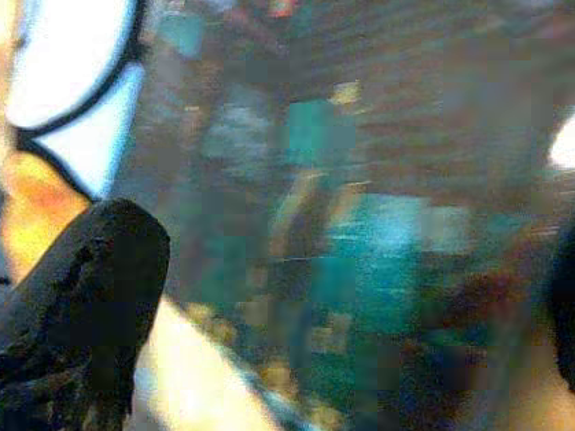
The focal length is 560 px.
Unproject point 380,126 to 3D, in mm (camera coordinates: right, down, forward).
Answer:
(18, -17, 105)

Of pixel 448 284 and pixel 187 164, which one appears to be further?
pixel 187 164

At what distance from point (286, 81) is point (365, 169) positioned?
31 mm

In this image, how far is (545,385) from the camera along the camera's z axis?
90 millimetres

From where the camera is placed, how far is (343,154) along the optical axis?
0.112 metres

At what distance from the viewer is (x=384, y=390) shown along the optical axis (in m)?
0.103

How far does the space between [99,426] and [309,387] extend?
5.8 cm

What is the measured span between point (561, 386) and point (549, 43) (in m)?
0.054

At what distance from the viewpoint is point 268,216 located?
13.2 centimetres

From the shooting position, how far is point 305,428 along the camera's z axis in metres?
0.122

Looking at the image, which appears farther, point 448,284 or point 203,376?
point 203,376

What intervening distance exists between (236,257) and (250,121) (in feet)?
0.111

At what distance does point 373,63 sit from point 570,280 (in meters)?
0.052

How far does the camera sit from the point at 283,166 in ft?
0.419

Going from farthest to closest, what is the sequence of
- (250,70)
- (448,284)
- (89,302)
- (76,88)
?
(76,88), (250,70), (448,284), (89,302)

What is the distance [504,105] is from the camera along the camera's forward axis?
3.39 inches

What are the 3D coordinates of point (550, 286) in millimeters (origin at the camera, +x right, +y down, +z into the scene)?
(40, 11, 83)

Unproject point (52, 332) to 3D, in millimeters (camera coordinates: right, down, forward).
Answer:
(-27, 13, 66)

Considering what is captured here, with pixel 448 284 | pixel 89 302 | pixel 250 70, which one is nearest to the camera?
pixel 89 302

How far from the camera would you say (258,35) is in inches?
5.32

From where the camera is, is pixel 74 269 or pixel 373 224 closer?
pixel 74 269

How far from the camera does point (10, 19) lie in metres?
0.260

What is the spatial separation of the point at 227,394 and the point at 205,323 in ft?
0.063
